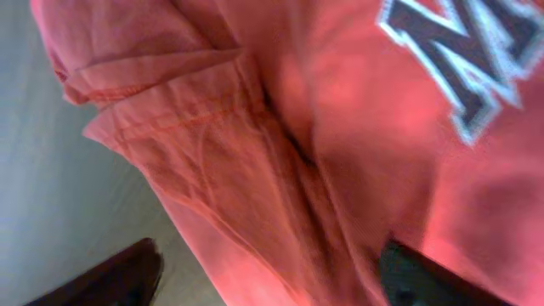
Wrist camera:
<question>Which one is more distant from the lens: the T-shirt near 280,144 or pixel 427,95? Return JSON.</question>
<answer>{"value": "T-shirt near 280,144"}</answer>
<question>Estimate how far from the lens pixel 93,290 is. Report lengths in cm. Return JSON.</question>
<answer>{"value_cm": 6.1}</answer>
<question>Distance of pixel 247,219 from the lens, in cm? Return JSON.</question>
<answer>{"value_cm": 12.5}</answer>
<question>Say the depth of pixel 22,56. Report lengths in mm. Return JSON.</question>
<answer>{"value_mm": 229}</answer>
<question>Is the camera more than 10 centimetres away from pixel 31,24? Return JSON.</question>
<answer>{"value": true}</answer>
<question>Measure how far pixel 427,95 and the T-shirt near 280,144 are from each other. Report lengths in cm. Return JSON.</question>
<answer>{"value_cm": 5.7}</answer>
